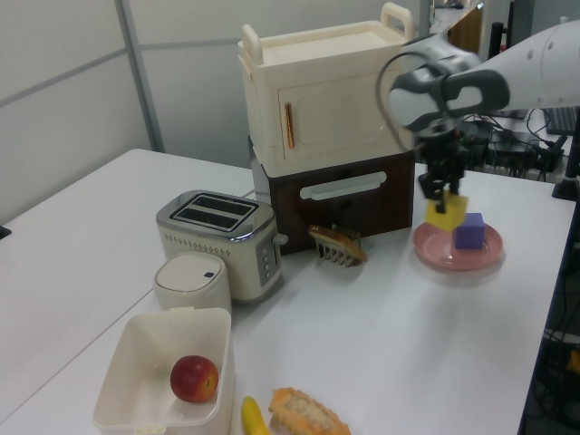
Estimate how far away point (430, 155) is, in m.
1.091
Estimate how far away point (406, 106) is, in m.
0.920
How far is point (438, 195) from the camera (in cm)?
112.9
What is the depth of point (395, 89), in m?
0.934
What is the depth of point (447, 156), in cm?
108.5
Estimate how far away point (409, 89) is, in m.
0.909
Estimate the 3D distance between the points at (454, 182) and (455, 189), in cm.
1.7
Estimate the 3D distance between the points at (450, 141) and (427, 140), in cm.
4.5
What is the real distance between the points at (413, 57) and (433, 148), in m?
0.182
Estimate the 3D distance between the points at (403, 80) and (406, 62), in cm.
11.1
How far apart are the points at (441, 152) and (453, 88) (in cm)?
27.0
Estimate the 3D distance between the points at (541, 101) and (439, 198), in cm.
40.5
